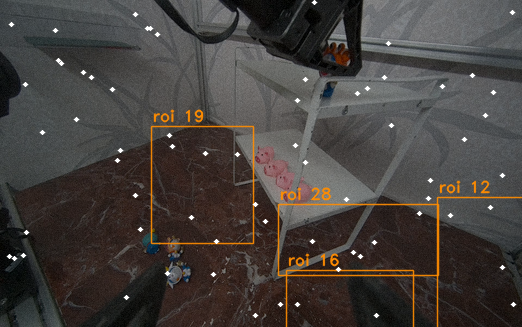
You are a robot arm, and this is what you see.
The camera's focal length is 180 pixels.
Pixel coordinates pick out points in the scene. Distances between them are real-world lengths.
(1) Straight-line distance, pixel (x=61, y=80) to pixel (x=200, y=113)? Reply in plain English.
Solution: Just about 53.9 cm.
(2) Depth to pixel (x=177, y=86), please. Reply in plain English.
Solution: That's 85.4 cm.
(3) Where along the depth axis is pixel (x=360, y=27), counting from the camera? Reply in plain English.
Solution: Its depth is about 15.9 cm.
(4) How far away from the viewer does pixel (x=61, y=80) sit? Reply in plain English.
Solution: Somewhere near 55.5 cm.
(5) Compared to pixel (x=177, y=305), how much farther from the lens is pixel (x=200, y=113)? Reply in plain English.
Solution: 67.7 cm.
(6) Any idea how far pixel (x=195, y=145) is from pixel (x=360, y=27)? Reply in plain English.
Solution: Looks like 70.1 cm.
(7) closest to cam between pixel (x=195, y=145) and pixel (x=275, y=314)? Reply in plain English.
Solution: Pixel (x=275, y=314) is closer.
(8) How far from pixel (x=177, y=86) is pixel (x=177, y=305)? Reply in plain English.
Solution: ~80.6 cm
